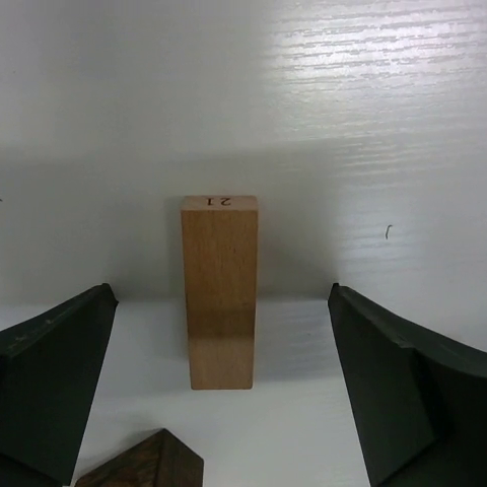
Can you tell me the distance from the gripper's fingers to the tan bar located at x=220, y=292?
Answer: 1.5 centimeters
